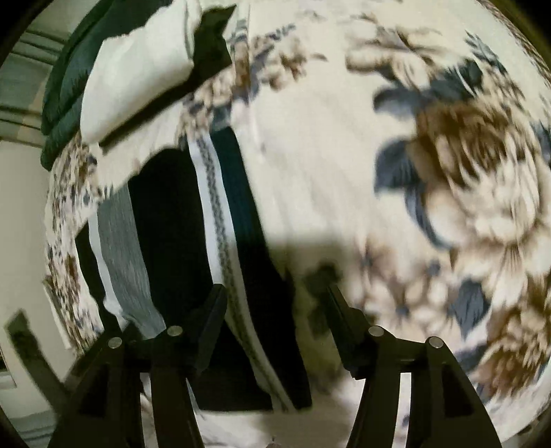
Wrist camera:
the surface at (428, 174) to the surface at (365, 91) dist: 94 millimetres.
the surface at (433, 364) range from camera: 49 millimetres.
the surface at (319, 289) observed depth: 166 millimetres.
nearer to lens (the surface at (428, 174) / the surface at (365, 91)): The surface at (428, 174).
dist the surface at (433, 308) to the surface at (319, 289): 99 millimetres.
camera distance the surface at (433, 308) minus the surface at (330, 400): -23 millimetres.
